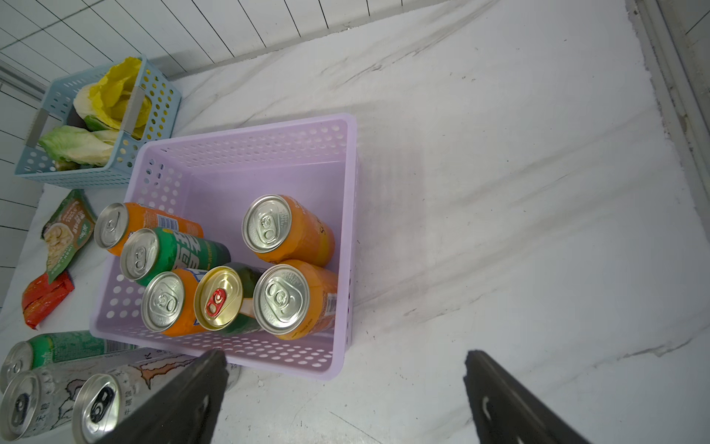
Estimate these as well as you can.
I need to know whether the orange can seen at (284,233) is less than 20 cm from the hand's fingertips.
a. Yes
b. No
a
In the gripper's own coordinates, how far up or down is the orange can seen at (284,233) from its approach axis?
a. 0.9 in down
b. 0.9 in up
a
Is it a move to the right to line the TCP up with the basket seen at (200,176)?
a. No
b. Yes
a
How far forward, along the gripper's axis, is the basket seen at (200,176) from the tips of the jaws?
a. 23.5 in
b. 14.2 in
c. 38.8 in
b
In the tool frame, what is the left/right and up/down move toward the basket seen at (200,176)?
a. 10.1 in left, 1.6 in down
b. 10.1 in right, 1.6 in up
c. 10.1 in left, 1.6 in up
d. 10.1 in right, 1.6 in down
a
